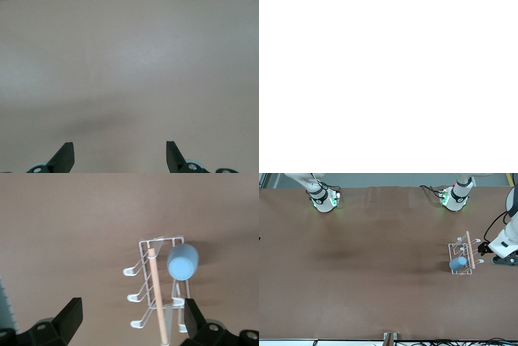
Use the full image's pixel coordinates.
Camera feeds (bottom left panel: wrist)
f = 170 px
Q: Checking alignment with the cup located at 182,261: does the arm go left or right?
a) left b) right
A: b
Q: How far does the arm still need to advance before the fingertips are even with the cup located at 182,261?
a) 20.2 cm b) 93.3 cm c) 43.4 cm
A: a
